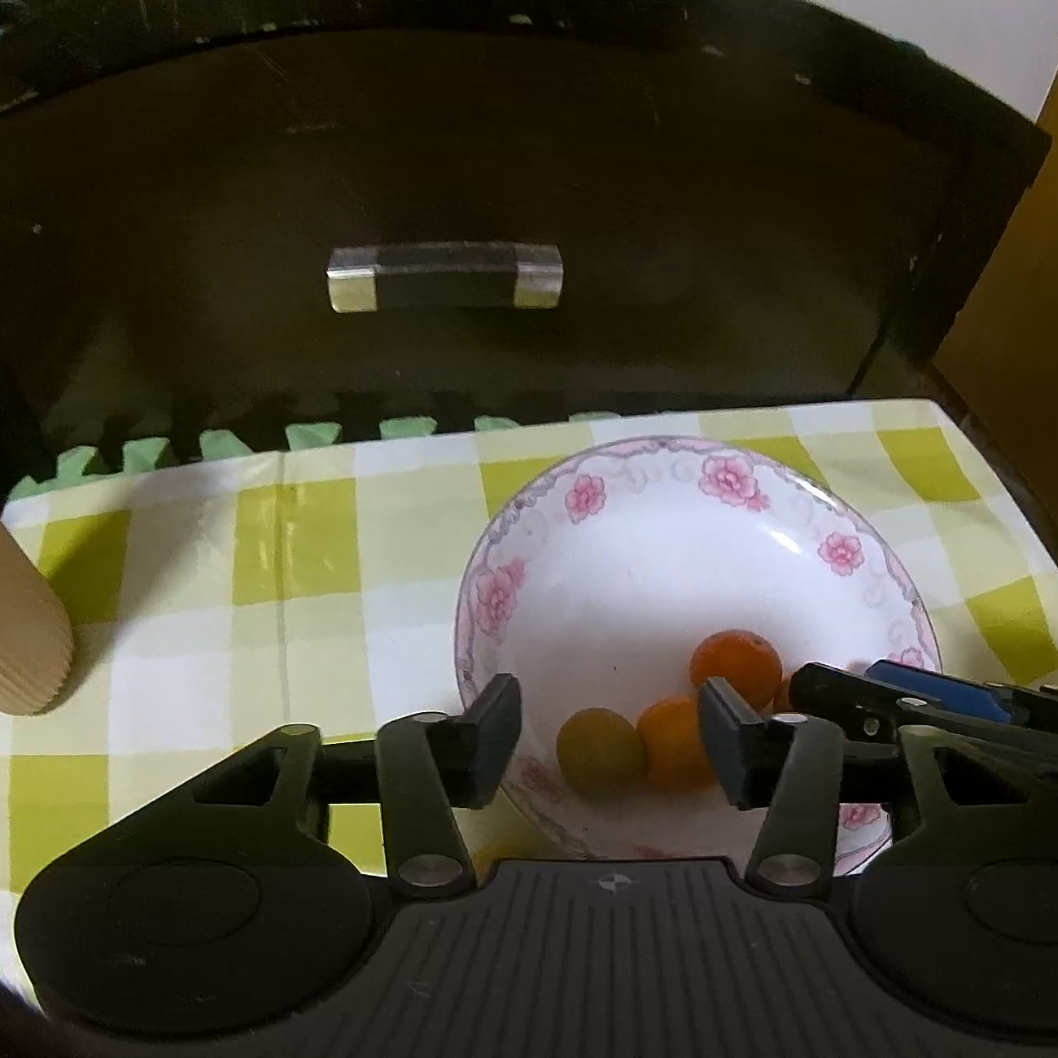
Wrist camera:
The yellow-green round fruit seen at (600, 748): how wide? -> 1.1 inches
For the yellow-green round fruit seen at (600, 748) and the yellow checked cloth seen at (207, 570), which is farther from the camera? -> The yellow checked cloth
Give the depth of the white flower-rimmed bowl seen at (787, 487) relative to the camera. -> 10.2 inches
